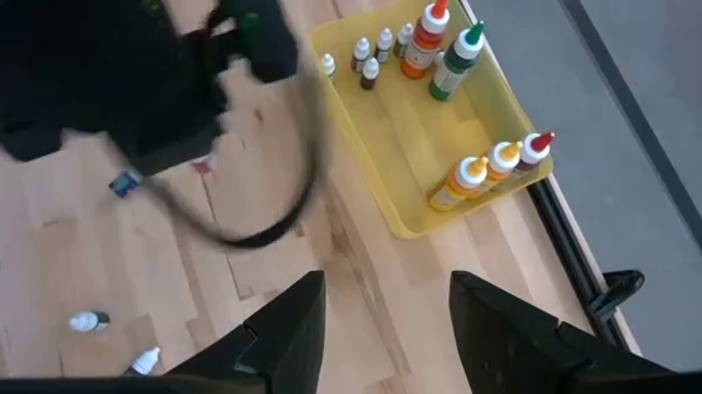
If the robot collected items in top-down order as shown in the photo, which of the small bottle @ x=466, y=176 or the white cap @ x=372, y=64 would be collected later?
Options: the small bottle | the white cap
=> the small bottle
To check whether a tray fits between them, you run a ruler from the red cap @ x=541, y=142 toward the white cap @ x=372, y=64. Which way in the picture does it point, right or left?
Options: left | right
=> left
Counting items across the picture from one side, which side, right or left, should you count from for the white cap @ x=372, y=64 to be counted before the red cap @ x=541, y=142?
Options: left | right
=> left
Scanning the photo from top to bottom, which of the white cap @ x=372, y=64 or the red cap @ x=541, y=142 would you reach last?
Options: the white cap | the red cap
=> the red cap
